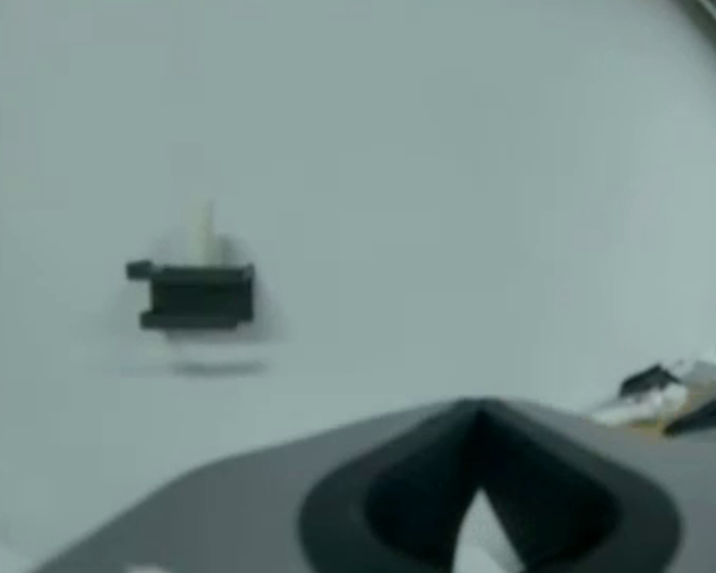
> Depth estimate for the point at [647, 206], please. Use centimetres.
approximately 72.4cm
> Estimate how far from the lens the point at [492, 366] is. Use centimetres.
approximately 66.2cm
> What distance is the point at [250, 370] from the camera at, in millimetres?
approximately 572mm
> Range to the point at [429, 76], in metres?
approximately 0.551m
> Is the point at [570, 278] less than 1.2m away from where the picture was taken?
yes
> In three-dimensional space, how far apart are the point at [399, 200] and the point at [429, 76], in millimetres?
approximately 271mm
